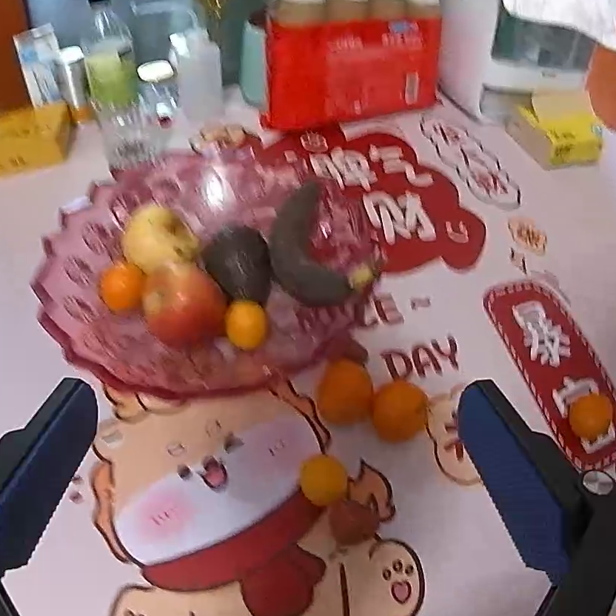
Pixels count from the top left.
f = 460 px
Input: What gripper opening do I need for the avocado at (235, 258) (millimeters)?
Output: 58mm
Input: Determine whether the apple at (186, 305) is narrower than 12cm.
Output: yes
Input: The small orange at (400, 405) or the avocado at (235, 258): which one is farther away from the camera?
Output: the avocado
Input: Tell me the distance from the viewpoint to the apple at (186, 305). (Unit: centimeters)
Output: 32.4cm
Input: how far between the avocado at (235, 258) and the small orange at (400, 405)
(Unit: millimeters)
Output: 171mm
